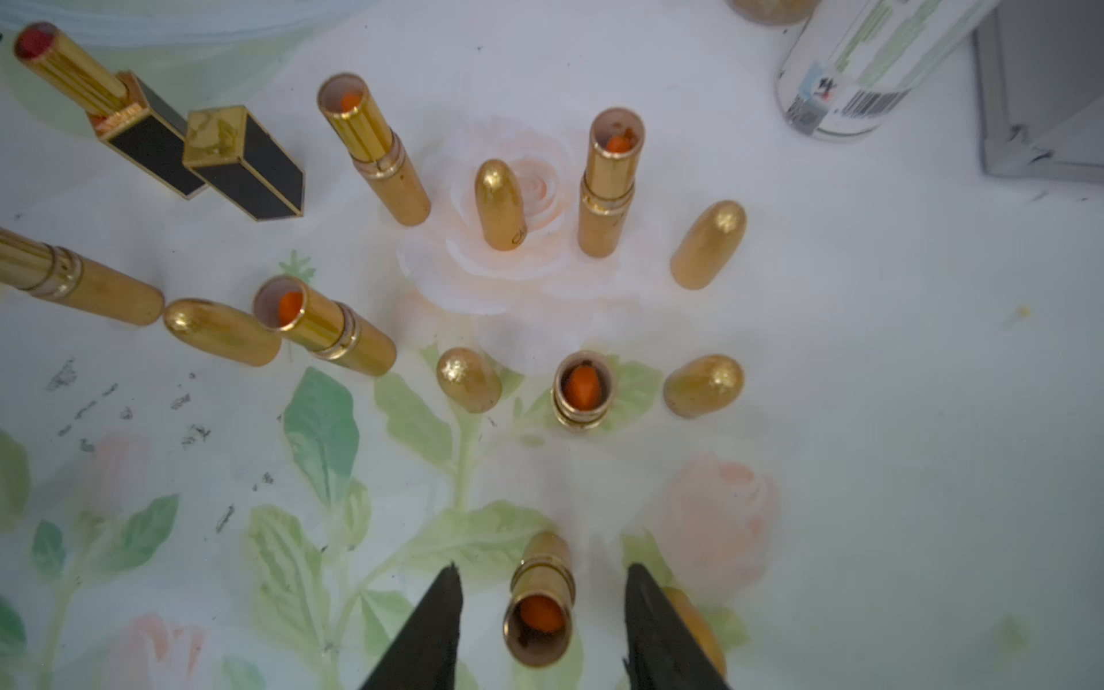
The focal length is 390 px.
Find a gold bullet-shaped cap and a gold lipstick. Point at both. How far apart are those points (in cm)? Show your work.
Gold bullet-shaped cap: at (710, 242), depth ≈ 13.9 cm
Gold lipstick: at (347, 104), depth ≈ 12.2 cm
Gap across the image ≈ 12.8 cm
Depth gap = 13.9 - 12.2 = 1.7 cm
Straight-line distance = √(gap across the image² + depth gap²) = √(12.8² + 1.7²) = 12.9 cm
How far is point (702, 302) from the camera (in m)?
0.16
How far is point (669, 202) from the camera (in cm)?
17.3
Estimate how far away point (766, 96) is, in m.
0.18
